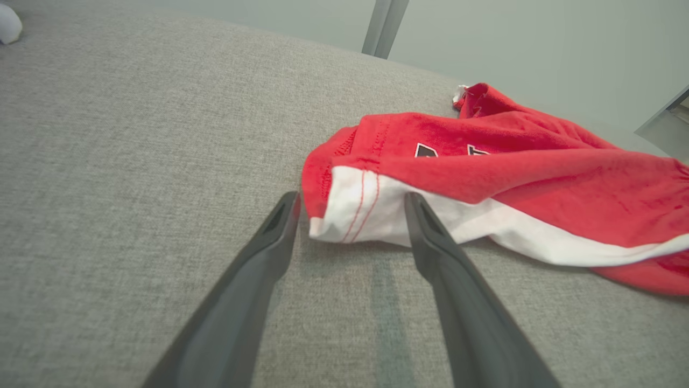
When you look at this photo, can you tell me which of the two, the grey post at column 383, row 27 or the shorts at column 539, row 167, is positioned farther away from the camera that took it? the grey post
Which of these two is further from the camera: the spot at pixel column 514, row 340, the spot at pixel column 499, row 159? the spot at pixel column 499, row 159
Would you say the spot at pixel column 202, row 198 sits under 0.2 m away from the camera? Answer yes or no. yes
